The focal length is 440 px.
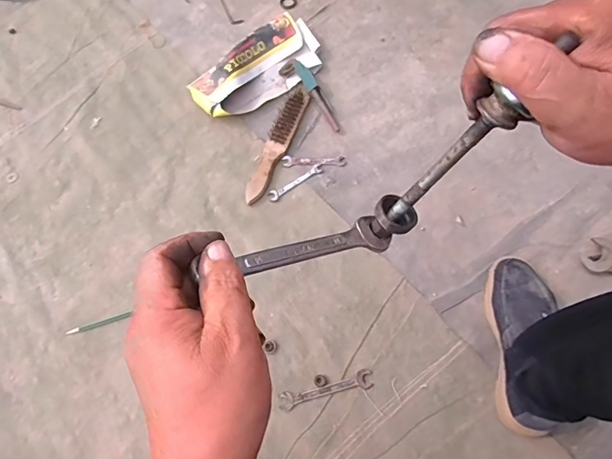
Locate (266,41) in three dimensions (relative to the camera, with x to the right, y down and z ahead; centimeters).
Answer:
(-8.5, -38.8, 89.1)

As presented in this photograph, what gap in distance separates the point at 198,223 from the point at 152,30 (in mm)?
472

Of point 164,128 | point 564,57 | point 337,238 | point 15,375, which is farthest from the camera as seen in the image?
point 164,128

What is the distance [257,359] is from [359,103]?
75.9 cm

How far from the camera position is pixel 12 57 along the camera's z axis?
0.90 m

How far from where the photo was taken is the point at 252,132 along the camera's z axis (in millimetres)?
876

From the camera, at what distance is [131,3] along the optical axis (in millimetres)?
955

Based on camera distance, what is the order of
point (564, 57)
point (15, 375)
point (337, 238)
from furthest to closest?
point (15, 375) → point (337, 238) → point (564, 57)

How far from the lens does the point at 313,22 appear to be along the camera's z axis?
95.0 cm

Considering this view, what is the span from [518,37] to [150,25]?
927mm

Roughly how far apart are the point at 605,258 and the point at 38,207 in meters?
1.02

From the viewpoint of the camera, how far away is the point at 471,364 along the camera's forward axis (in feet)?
2.41

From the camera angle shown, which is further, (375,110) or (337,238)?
(375,110)

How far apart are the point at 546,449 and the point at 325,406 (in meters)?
0.33

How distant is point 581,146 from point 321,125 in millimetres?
691

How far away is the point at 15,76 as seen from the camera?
2.917ft

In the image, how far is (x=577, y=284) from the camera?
76.8cm

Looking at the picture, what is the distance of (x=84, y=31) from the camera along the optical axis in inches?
36.81

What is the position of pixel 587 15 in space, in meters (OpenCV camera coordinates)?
(0.125, -0.096, 0.208)

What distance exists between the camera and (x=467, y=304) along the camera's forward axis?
0.77 metres

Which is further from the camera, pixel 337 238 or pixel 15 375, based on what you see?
pixel 15 375

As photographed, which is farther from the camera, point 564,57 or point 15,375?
point 15,375

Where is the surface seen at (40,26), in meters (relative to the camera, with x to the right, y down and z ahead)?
(-0.600, -0.460, 0.924)
